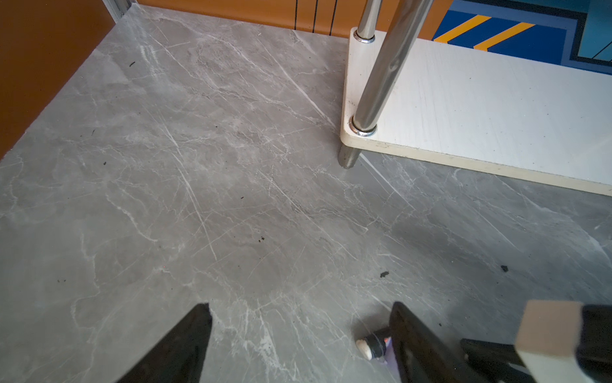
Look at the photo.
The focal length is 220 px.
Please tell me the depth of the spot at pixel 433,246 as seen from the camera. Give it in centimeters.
26.0 centimeters
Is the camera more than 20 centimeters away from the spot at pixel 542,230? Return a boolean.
true
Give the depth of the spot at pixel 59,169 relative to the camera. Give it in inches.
9.9 inches
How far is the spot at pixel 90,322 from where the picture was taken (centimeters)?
19.4 centimeters
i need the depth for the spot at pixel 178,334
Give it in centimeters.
7.4 centimeters
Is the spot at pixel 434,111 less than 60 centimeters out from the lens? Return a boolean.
true
